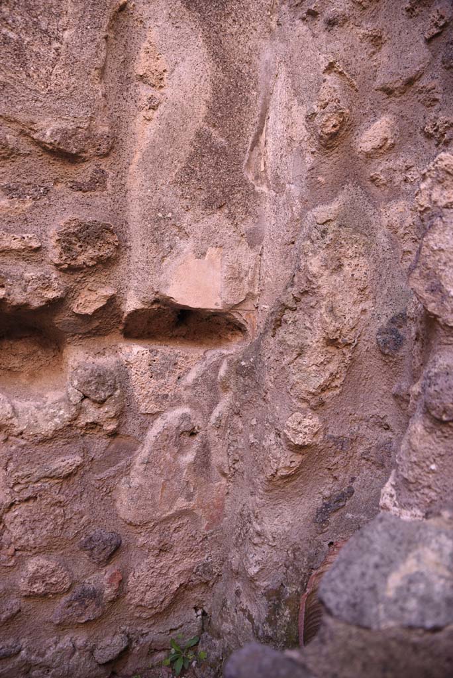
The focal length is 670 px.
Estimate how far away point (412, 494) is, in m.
1.346
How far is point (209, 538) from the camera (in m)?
1.802
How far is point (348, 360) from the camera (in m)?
1.589
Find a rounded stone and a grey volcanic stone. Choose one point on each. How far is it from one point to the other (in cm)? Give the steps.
Rounded stone: at (45, 577), depth ≈ 163.0 cm
Grey volcanic stone: at (80, 606), depth ≈ 166.4 cm
Difference in the image plane ≈ 11.5 cm
Depth difference = 166.4 − 163.0 = 3.4 cm
Total distance = √(difference in the image plane² + depth difference²) = √(11.5² + 3.4²) = 12.0 cm
